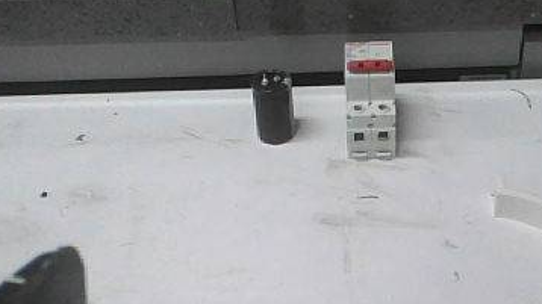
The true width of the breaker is 0.033 meters.
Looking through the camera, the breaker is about 0.515 meters away.
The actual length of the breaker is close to 0.082 meters.
